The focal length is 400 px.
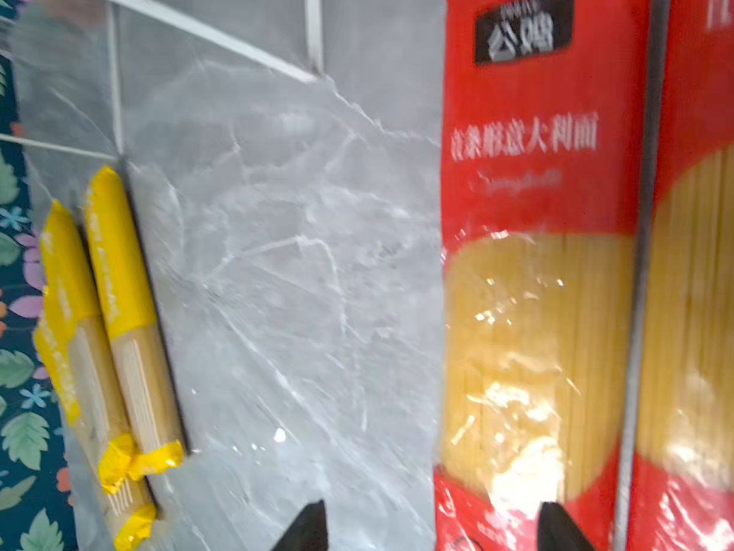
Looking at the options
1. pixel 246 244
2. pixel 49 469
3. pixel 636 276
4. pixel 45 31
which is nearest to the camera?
pixel 636 276

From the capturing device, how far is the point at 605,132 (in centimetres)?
13.9

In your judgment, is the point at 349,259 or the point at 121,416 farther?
the point at 121,416

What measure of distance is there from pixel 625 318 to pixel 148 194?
42.4 centimetres

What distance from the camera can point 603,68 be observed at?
0.451 ft

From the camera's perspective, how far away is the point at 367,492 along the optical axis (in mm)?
254

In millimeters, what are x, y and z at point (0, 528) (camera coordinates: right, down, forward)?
(-497, 329, 624)

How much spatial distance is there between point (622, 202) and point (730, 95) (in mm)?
42

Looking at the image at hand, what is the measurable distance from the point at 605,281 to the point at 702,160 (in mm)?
48

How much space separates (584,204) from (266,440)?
11.03 inches

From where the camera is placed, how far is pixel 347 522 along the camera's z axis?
26.7 centimetres

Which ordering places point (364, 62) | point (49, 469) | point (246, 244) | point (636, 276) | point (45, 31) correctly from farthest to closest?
1. point (49, 469)
2. point (45, 31)
3. point (246, 244)
4. point (364, 62)
5. point (636, 276)

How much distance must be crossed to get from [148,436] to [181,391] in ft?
0.14

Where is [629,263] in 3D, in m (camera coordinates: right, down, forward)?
(0.102, -0.004, 0.142)

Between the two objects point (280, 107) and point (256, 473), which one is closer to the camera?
point (280, 107)

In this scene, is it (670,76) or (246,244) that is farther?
(246,244)

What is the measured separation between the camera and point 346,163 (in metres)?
0.26

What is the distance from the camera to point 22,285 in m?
0.69

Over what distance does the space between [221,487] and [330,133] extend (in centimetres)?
29.6

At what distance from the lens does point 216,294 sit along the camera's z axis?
0.36 meters

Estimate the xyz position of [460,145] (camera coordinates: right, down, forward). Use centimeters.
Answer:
(4.2, -5.3, 17.4)

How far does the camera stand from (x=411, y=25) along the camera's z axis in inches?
8.73

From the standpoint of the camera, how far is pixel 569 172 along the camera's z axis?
145mm
